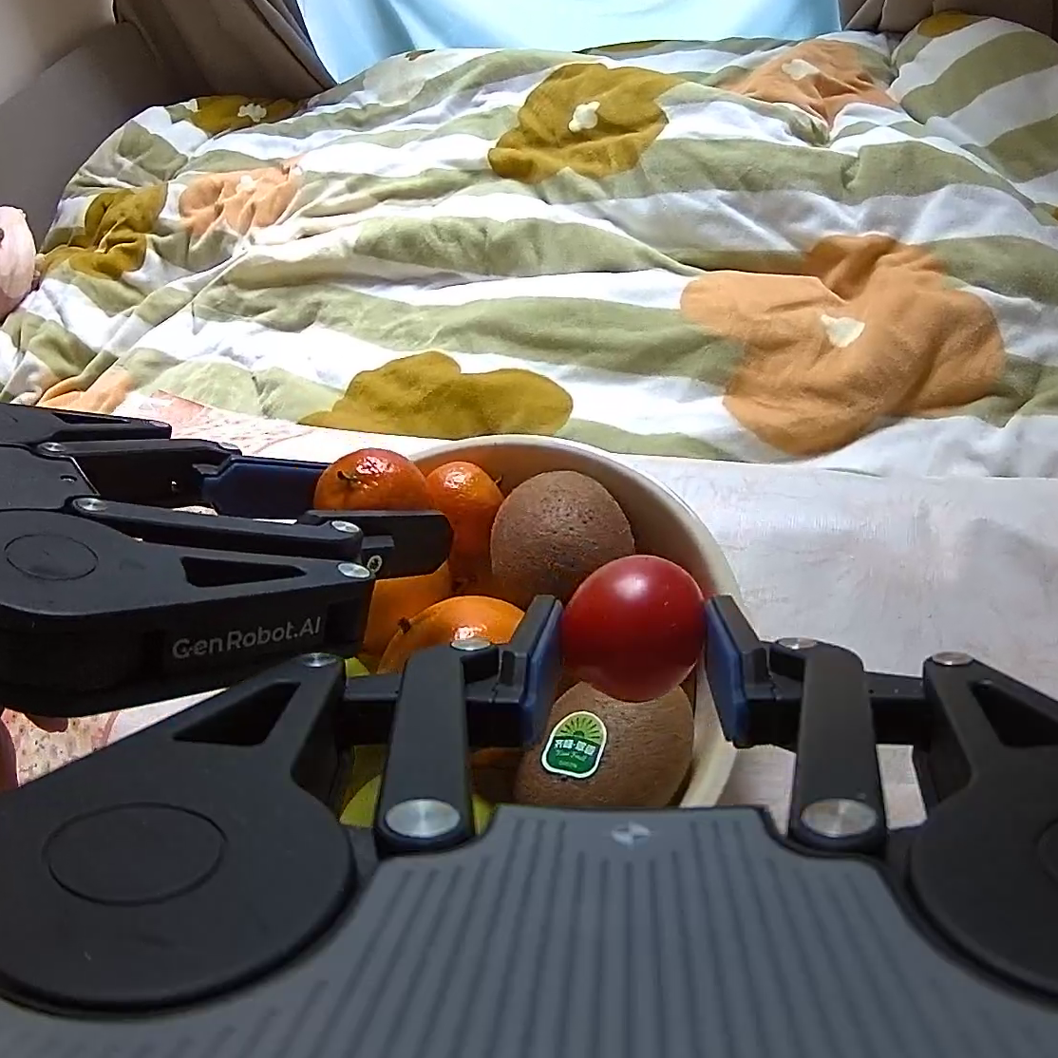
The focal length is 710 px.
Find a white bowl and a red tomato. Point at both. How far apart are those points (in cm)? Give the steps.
White bowl: at (667, 527), depth ≈ 25.3 cm
Red tomato: at (630, 631), depth ≈ 13.1 cm
Difference in the image plane ≈ 1.5 cm
Depth difference = 25.3 − 13.1 = 12.2 cm
Straight-line distance = √(difference in the image plane² + depth difference²) = √(1.5² + 12.2²) = 12.3 cm
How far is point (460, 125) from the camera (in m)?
0.94
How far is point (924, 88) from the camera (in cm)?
83.3
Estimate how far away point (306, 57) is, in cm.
129.1
